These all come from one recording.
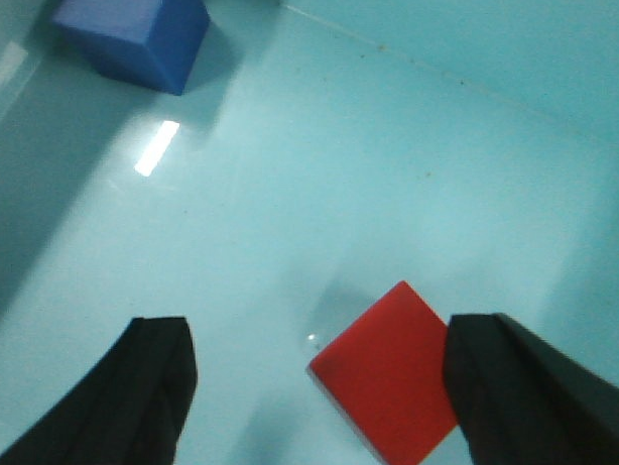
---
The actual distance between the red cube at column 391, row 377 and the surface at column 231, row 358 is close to 2.9 inches.
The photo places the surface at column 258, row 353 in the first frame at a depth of 7.0 inches.
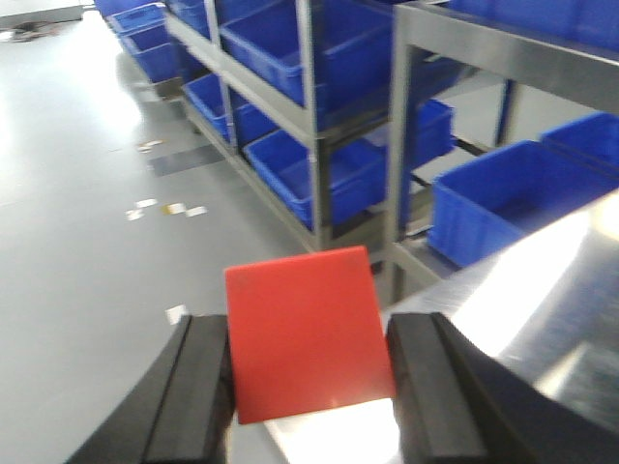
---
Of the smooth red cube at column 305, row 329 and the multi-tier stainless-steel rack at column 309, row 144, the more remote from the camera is the multi-tier stainless-steel rack.
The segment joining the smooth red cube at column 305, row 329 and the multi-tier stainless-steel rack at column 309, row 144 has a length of 44.8 inches.
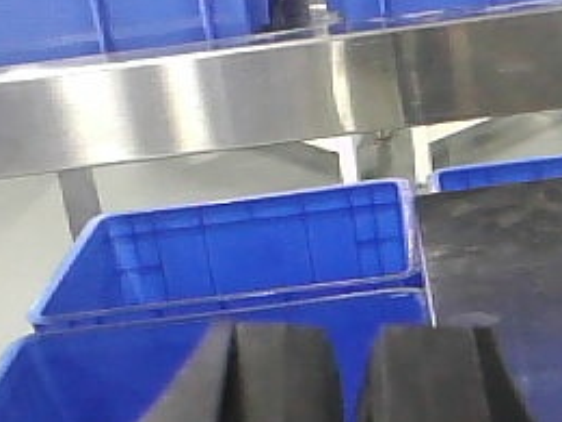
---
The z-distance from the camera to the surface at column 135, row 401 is 44.1 inches.
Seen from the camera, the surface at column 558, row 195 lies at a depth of 23.9 inches.
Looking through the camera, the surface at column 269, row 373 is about 4.3 inches away.
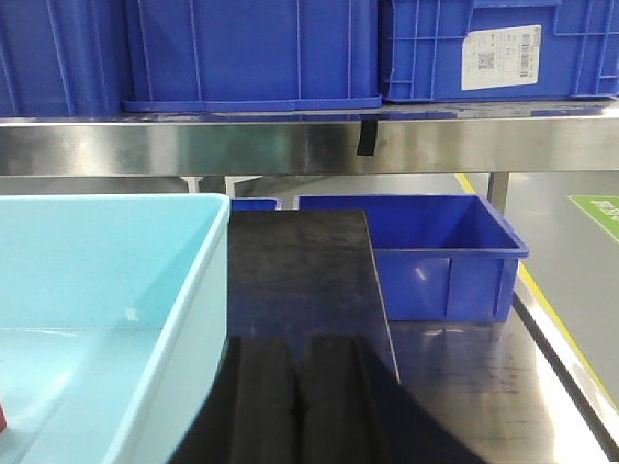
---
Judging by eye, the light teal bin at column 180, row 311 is 8.9 inches from the camera.
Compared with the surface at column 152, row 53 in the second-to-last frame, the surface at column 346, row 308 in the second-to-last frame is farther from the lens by 18.6 inches.
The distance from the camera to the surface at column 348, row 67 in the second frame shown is 47.3 inches.
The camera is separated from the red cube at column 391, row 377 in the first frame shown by 4.8 inches.
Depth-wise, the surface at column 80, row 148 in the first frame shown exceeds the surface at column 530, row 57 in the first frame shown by 1.4 inches.
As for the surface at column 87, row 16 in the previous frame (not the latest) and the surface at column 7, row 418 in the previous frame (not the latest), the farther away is the surface at column 7, row 418 in the previous frame (not the latest).
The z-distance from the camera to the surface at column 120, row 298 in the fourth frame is 15.2 inches.
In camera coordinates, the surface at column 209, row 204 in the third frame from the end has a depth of 74.8 inches.
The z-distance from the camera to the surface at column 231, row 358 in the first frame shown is 7.0 inches.
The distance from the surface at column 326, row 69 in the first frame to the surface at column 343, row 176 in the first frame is 1.7 inches.
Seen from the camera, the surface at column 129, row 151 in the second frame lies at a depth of 89.6 inches.
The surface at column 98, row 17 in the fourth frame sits 24.9 inches from the camera.
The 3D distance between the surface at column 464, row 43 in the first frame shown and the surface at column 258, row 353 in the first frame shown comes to 5.0 inches.
